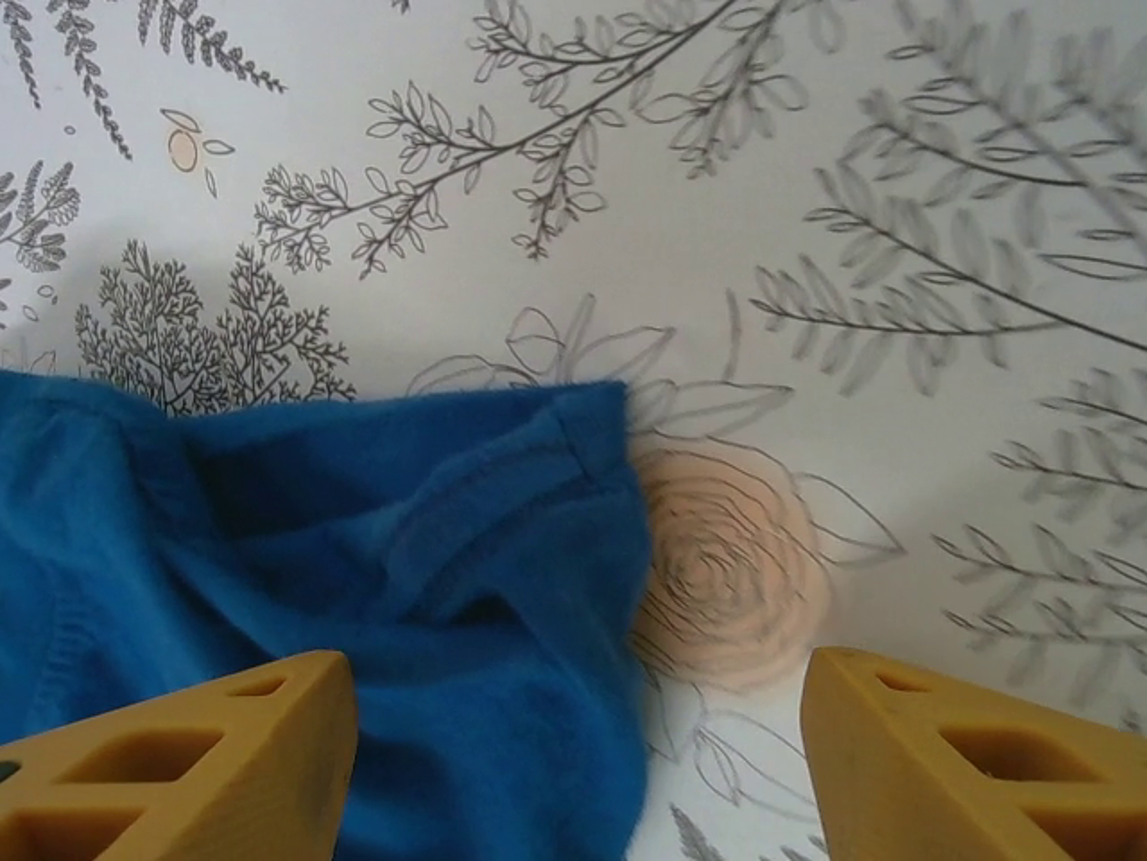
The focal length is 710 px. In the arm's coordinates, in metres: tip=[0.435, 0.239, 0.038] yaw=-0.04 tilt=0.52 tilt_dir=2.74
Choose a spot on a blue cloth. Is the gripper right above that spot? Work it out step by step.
Blue cloth: pixel (452, 539)
Where the gripper would land: (604, 657)
Offset right in the picture ≈ -0.021 m
Offset up in the picture ≈ 0.017 m
Picture right, in the arm's axes = (cos(yaw), sin(yaw)) = (cos(-0.04), sin(-0.04)) = (0.999, -0.040)
Picture up, in the arm's axes = (-sin(yaw), cos(yaw)) = (0.040, 0.999)
Move = offset right · picture right + offset up · picture up = -0.021 · (0.999, -0.040) + 0.017 · (0.040, 0.999) = (-0.020, 0.018) m
Target = tip + move = (0.435, 0.239) + (-0.020, 0.018) = (0.415, 0.257) m
Distance to move = √((-0.020)² + 0.018²) = 0.027 m
Lined up (within 0.02 m)? 0.027 ≥ 0.02, so no
